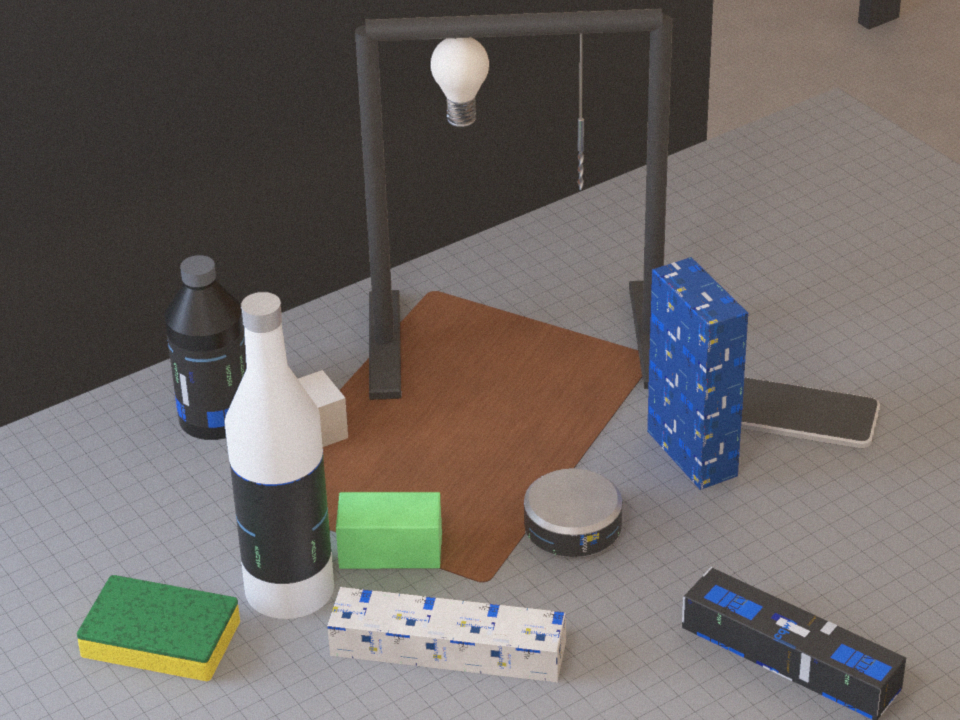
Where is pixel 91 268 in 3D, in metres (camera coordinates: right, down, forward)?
(-0.408, -0.096, 2.384)

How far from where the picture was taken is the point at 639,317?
2201mm

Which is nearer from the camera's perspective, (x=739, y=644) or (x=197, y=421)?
(x=739, y=644)

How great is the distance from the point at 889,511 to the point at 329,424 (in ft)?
1.663

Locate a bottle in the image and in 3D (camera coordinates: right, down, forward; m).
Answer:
(278, 475), at (-0.160, 0.092, 1.808)

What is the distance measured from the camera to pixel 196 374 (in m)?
2.044

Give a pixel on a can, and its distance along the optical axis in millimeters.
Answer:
[573,513], 1946 millimeters

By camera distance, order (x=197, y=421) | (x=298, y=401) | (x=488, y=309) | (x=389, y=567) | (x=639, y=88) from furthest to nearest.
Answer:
(x=639, y=88)
(x=488, y=309)
(x=197, y=421)
(x=389, y=567)
(x=298, y=401)

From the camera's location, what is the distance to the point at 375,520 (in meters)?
1.924

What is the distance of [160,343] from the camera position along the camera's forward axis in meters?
2.492

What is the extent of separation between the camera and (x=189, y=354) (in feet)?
6.666

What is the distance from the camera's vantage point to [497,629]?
1839 mm

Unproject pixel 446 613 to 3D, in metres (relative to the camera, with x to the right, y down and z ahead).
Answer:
(-0.027, 0.207, 1.855)

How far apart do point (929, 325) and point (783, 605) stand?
46.3cm

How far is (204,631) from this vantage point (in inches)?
73.07

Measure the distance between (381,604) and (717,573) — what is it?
0.279 metres

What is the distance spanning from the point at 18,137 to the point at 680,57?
862 mm

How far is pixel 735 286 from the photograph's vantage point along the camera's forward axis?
2261 millimetres

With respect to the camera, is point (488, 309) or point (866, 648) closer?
point (866, 648)
